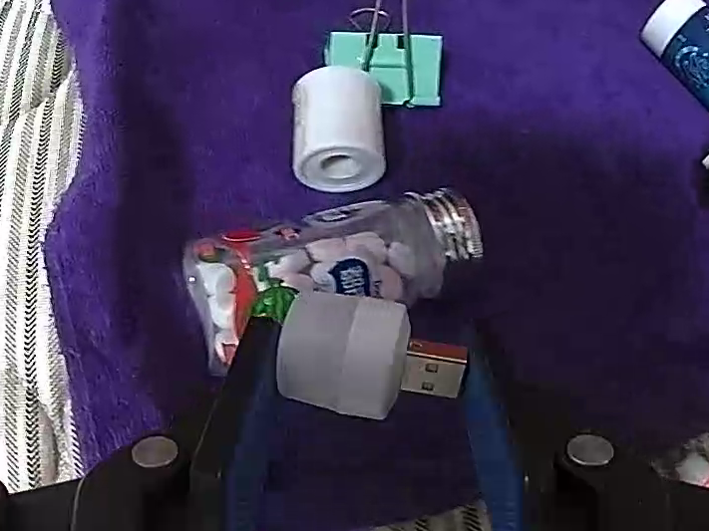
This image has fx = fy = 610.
**What's the real length of the white roll at (337, 150), longest dimension?
A. 0.18 m
B. 0.09 m
C. 0.04 m
D. 0.39 m**
C.

**The green binder clip or the white roll at (337, 150), which one's closer?
A. the white roll
B. the green binder clip**
A.

**Tell me how wide the white roll at (337, 150) is. Round it.**
0.03 m

